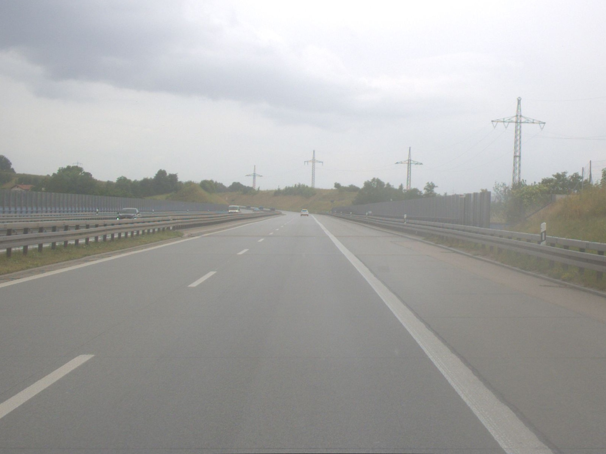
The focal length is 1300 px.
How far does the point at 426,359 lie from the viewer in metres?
13.1

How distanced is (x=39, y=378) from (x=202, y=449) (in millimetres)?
3623

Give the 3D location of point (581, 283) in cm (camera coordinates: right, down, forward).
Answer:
(581, 116, 2702)

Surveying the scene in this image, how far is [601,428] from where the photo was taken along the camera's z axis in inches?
353

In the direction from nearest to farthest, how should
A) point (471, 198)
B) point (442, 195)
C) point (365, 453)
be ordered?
point (365, 453)
point (471, 198)
point (442, 195)

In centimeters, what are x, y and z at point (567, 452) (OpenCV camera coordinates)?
(166, 141, 813)

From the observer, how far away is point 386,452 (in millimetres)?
8078

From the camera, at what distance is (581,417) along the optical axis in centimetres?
954

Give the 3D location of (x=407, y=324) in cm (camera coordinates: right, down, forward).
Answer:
(136, 126, 1696)

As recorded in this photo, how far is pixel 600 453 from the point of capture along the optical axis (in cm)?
813

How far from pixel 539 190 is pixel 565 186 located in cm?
115

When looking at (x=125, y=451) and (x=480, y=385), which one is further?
(x=480, y=385)

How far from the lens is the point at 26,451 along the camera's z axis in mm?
7954

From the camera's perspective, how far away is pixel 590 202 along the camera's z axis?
4616cm

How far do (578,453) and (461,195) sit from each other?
60.0m

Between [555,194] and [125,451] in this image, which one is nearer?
[125,451]

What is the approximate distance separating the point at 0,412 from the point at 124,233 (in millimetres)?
43369

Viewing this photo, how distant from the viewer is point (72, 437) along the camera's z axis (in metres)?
8.64

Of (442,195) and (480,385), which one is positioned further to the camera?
(442,195)

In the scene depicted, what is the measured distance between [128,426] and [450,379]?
3596 millimetres

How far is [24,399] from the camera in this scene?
10214 mm

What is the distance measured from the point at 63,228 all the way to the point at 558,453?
34.7 metres

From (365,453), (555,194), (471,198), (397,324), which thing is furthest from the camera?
(471,198)
